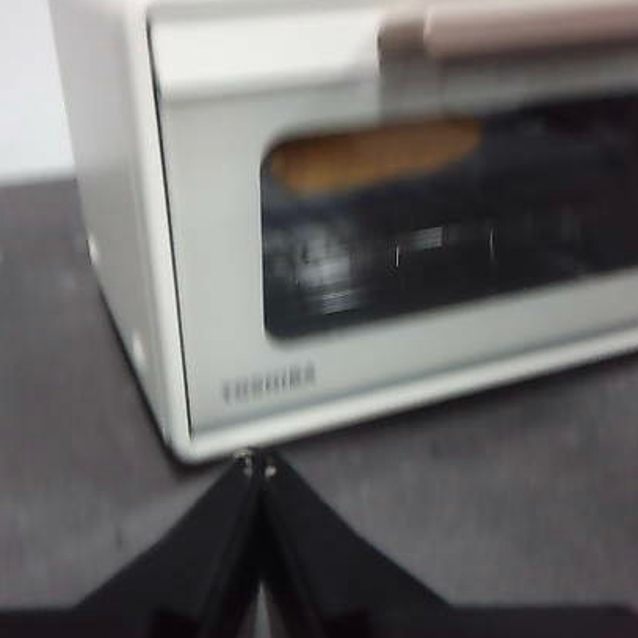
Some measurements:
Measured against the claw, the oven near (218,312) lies left.
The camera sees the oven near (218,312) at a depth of 10in.
